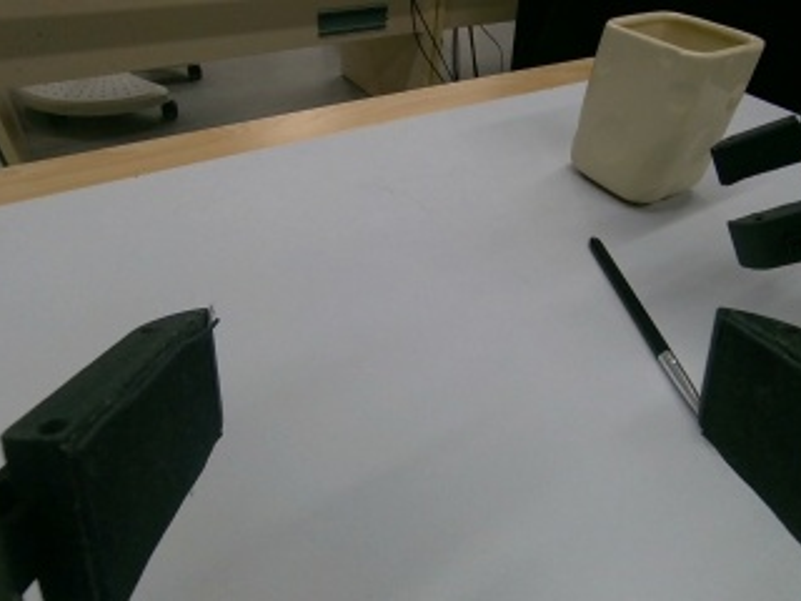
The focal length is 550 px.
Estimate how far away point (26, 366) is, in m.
0.252
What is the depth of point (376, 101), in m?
0.550
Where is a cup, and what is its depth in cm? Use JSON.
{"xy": [674, 58], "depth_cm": 32.2}
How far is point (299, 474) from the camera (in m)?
0.221
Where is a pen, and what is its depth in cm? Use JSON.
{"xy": [654, 341], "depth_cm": 28.5}
